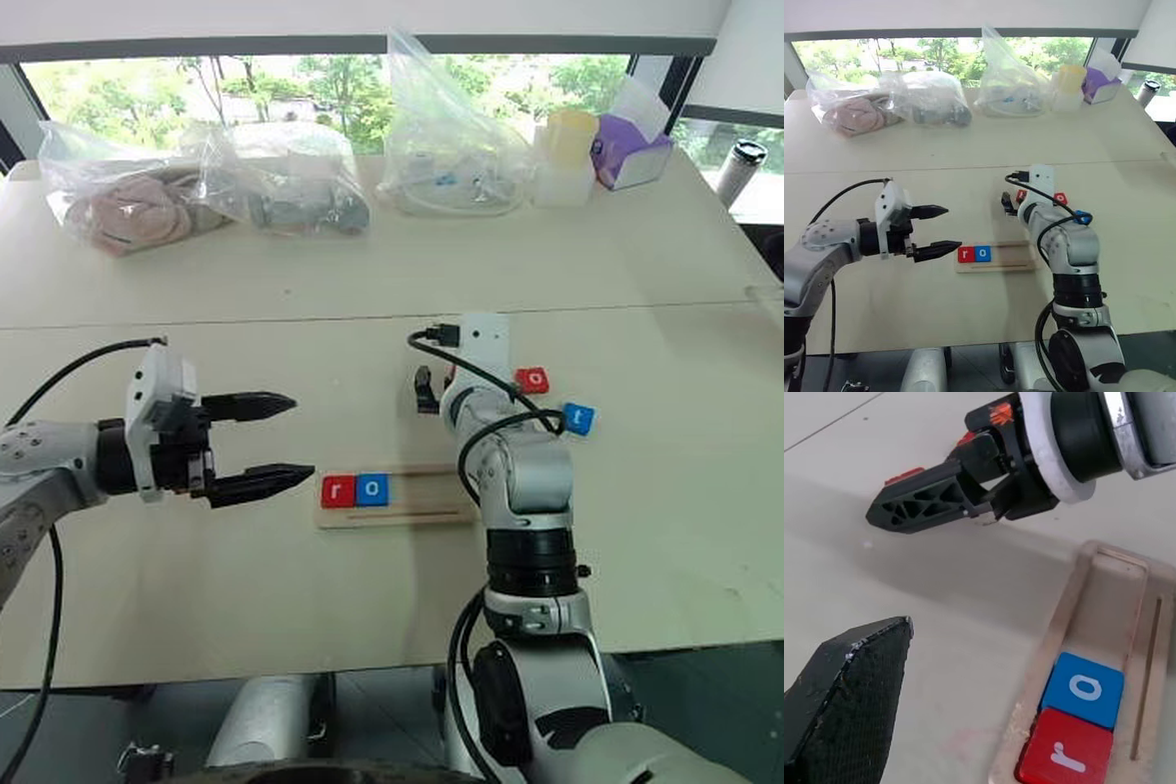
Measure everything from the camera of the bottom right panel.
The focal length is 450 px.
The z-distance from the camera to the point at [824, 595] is 22.2 centimetres.
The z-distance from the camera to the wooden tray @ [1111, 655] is 21.2 centimetres.
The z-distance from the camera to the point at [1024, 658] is 21.0 centimetres.
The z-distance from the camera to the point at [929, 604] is 22.6 centimetres.
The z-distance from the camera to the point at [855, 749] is 7.3 centimetres.
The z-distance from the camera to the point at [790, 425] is 32.9 centimetres.
